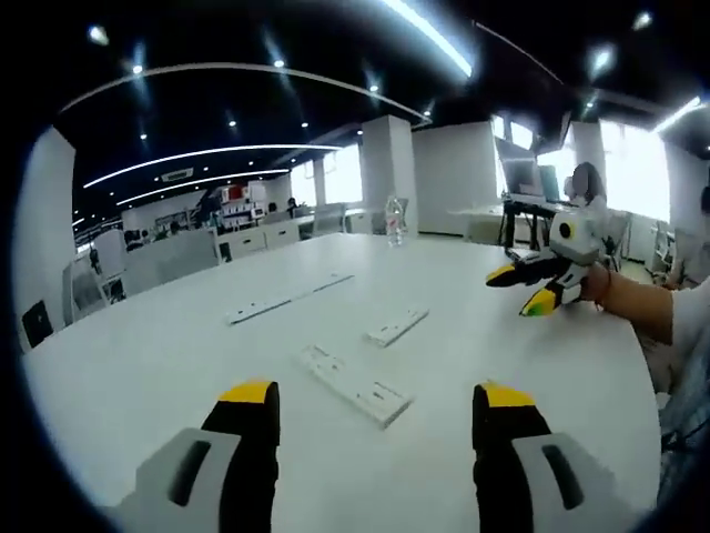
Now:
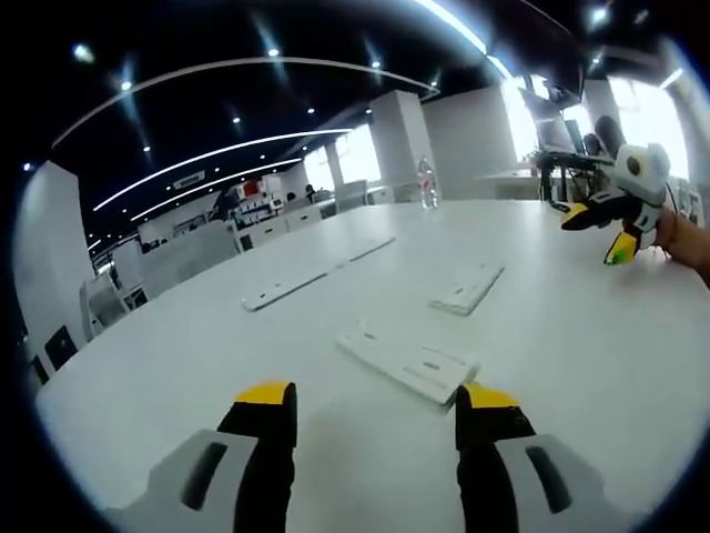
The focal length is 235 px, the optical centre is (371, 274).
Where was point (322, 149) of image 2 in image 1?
[310, 163]
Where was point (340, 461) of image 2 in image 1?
[284, 429]
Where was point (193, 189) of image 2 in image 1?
[180, 184]
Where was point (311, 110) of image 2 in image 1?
[304, 124]
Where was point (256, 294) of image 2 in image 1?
[235, 310]
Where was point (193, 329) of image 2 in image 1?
[180, 331]
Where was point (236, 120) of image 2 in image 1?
[232, 123]
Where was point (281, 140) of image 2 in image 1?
[272, 149]
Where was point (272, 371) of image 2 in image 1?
[245, 371]
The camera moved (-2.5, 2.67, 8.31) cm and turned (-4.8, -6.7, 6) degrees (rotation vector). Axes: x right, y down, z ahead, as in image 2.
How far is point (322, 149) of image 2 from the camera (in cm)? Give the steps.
Same point in image 1: (310, 163)
Lens distortion: too large to triangulate
Estimated depth ≈ 555.5 cm
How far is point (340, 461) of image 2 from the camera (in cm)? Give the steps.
Same point in image 1: (284, 429)
Lens distortion: too large to triangulate
Estimated depth ≈ 9.5 cm
